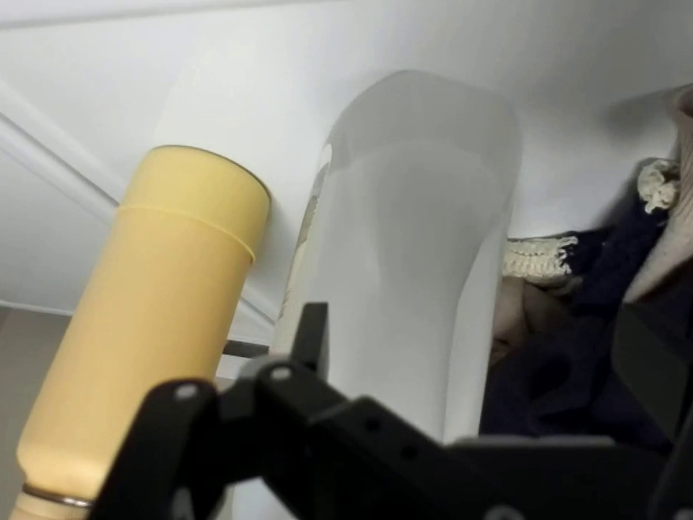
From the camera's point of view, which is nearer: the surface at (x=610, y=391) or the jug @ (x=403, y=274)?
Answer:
jug @ (x=403, y=274)
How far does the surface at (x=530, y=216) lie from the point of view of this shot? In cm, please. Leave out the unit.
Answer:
33.3
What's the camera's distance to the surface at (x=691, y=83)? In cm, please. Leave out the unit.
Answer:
21.2
